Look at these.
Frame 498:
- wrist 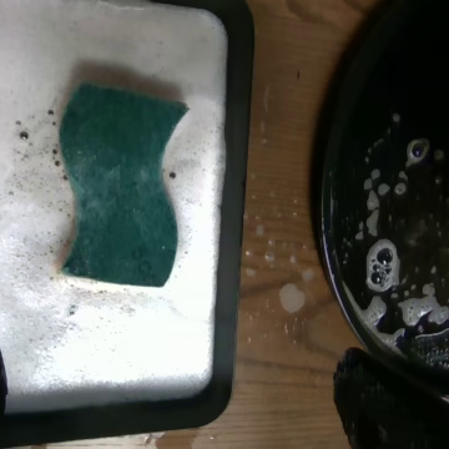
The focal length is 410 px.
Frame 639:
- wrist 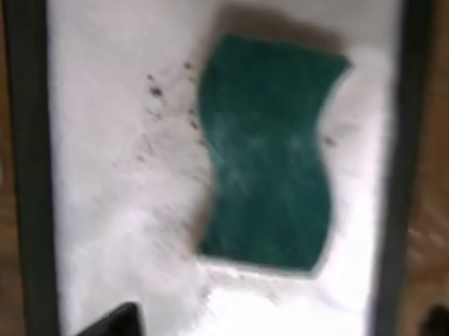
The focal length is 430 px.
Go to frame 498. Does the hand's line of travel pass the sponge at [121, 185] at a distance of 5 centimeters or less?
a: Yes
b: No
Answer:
a
